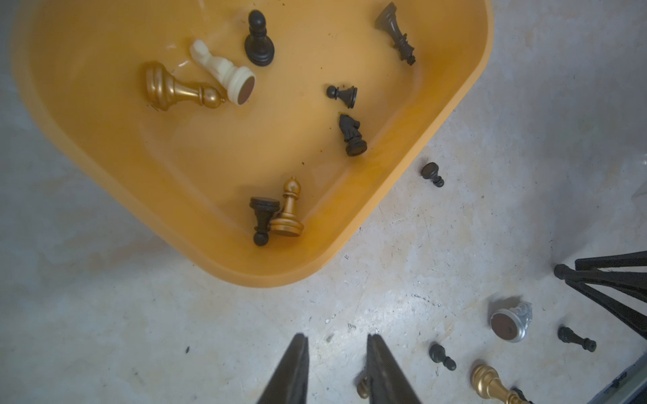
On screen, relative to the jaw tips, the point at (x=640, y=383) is lower.
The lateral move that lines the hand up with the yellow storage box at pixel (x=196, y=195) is 3.6 inches to the left.
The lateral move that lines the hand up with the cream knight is 2.7 inches to the left.
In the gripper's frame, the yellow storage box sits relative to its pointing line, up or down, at 1.0 inches up.
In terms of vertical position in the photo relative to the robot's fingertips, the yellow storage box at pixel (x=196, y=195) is further up.
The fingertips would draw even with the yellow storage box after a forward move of 3.3 inches.
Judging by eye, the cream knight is 5.9 inches from the camera.
